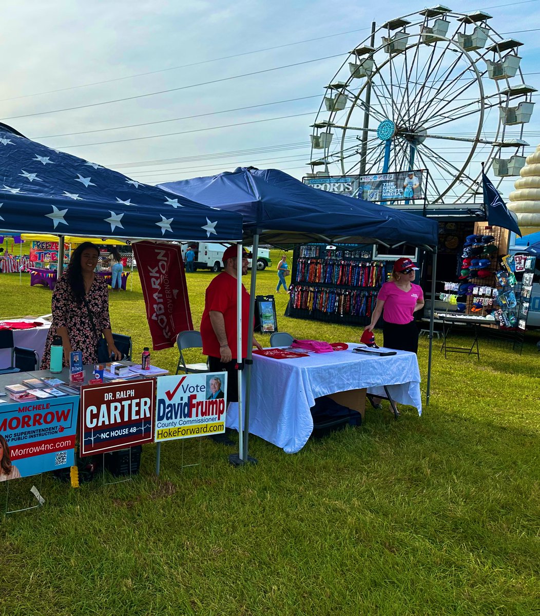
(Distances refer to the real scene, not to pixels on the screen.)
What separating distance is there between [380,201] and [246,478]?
31.9 ft

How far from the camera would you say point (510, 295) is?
9.38 m

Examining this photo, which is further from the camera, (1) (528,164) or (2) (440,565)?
(1) (528,164)

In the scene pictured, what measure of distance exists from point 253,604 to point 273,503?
93 centimetres

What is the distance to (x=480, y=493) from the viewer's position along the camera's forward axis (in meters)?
3.69

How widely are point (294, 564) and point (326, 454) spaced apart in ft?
4.97

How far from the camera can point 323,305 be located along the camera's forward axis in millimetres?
12273

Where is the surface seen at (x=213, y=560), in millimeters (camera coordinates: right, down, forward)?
(-289, 1290, 2760)

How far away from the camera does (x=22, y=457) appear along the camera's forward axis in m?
3.04

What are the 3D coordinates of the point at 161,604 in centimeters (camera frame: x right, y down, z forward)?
(-48, 133, 242)

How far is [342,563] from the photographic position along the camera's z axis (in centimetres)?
280

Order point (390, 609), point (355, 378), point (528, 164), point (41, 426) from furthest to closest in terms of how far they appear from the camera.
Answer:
point (528, 164)
point (355, 378)
point (41, 426)
point (390, 609)

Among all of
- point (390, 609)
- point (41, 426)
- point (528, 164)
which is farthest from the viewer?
point (528, 164)

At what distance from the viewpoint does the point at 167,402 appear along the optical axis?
11.4ft

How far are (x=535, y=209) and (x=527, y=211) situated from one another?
0.91 feet

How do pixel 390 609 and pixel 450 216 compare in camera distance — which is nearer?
pixel 390 609

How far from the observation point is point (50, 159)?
12.3 feet

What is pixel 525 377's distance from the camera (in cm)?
762

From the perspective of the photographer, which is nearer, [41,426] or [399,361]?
[41,426]

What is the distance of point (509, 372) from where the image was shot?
7891 millimetres

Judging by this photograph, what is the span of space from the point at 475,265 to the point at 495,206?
86.4 inches

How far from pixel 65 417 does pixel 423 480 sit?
2.47m

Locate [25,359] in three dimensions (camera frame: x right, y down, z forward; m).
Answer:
(-2.23, 0.47, 4.94)
